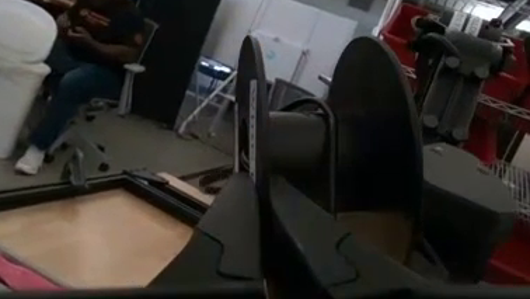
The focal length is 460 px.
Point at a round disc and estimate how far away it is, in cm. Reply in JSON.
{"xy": [369, 93], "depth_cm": 14.1}
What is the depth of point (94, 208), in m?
0.630
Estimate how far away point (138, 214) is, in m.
0.672
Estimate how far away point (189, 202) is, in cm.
74.7
